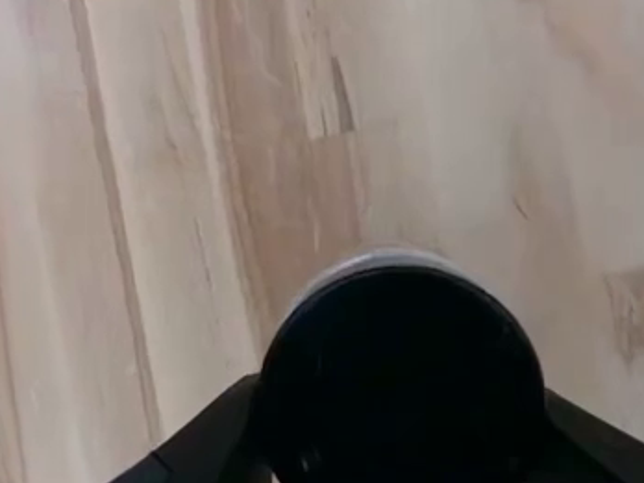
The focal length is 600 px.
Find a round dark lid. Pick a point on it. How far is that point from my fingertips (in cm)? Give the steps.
Where the fingertips would meet: pixel (396, 410), depth ≈ 10.9 cm
Round dark lid: pixel (400, 413), depth ≈ 9.1 cm
Ahead = object depth - fingertip depth = 9.1 - 10.9 = -1.8 cm
Right of the fingertips ≈ -0.1 cm
Down from the fingertips ≈ -0.3 cm
Total distance = sqrt(ahead^2 + right^2 + down^2) = sqrt((-1.8)^2 + (-0.1)^2 + (-0.3)^2) = 1.8 cm
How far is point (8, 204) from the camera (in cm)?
27.3
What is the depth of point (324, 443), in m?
0.09
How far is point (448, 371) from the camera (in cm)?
9.0
